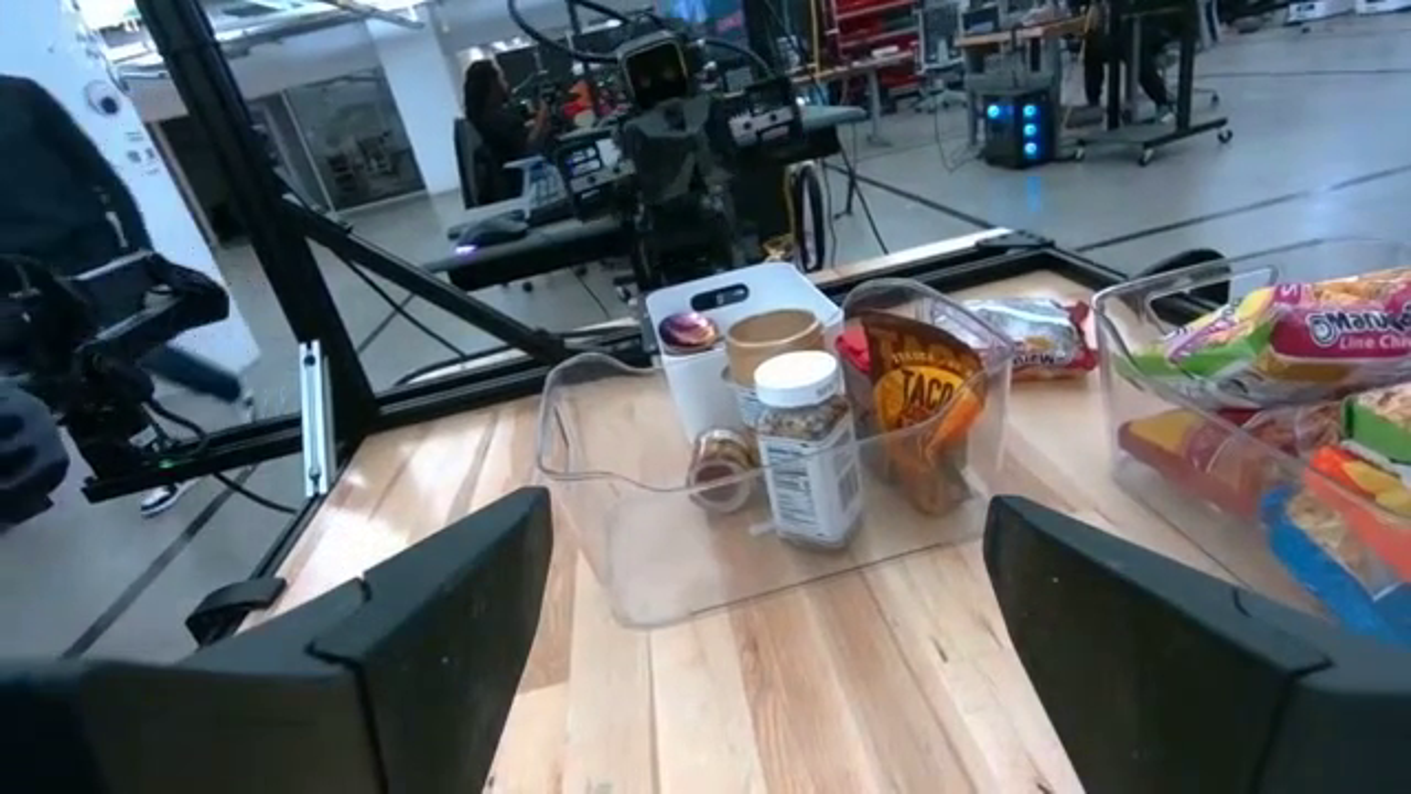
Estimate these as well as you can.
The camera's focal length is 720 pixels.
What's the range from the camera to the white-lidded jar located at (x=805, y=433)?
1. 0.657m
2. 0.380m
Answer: 2. 0.380m
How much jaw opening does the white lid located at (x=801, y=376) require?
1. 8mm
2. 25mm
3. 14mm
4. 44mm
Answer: 4. 44mm
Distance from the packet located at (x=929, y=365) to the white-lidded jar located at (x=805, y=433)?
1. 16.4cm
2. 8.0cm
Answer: 2. 8.0cm
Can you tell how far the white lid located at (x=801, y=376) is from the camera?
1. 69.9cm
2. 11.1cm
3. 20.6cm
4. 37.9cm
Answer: 4. 37.9cm
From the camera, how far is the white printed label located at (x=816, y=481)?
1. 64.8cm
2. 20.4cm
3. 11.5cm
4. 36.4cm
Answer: 4. 36.4cm
